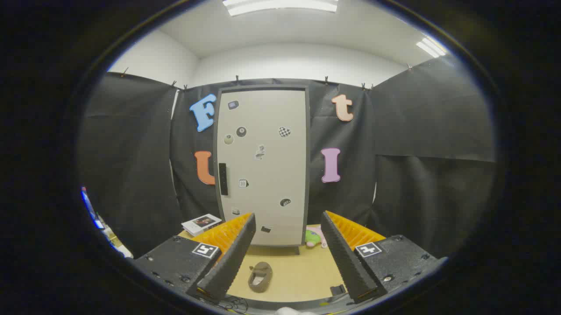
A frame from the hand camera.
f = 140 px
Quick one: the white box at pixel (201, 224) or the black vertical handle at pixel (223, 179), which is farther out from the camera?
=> the white box
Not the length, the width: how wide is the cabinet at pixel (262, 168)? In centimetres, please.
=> 36.8 cm
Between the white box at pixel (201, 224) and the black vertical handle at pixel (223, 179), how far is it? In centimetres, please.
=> 49.2 cm
